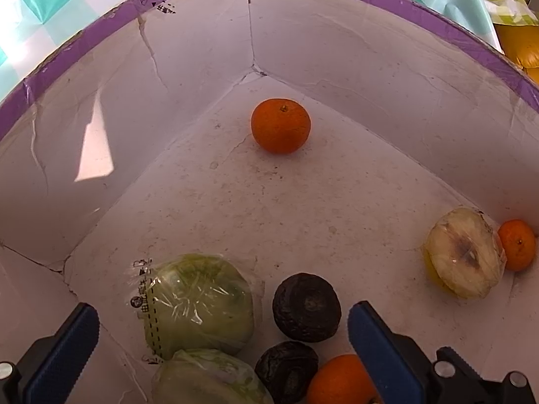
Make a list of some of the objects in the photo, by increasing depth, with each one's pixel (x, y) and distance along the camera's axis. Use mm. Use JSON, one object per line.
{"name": "wrapped green cabbage", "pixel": [194, 301], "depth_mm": 141}
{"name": "black round fruit", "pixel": [306, 308], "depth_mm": 150}
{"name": "orange fruit", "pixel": [279, 126], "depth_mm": 191}

